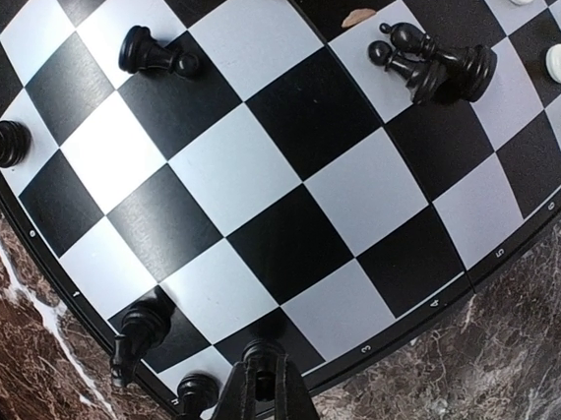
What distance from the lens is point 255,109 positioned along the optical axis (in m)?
0.102

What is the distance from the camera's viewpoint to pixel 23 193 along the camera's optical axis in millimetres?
108

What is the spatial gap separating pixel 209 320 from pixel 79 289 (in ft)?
0.181

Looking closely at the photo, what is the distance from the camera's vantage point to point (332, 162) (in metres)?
0.106

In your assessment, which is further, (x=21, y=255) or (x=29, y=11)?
(x=21, y=255)

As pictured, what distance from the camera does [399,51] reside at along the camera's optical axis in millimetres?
93

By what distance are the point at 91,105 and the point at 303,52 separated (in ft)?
0.245

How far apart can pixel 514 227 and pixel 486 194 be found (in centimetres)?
2.1

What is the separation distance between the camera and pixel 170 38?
0.317ft

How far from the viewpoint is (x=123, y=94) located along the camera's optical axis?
0.100 meters

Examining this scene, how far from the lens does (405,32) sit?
8.8 centimetres

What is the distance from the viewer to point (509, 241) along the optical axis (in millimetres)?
112

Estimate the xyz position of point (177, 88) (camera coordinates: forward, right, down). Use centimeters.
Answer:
(10.0, -3.3, -3.9)

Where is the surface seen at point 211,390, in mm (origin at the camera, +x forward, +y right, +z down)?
(122, -27, 73)

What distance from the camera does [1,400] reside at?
0.158 m

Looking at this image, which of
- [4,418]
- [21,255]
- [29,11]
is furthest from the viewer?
[4,418]

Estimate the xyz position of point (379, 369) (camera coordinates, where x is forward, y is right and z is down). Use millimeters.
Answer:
(143, 47, 75)

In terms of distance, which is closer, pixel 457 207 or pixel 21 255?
pixel 457 207

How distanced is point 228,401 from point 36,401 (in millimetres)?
186

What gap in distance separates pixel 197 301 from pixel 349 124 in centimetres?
8.1

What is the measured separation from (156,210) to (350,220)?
0.065m

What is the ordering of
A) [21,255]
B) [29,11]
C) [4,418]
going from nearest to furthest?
[29,11] → [21,255] → [4,418]

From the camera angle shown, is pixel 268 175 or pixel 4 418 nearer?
pixel 268 175
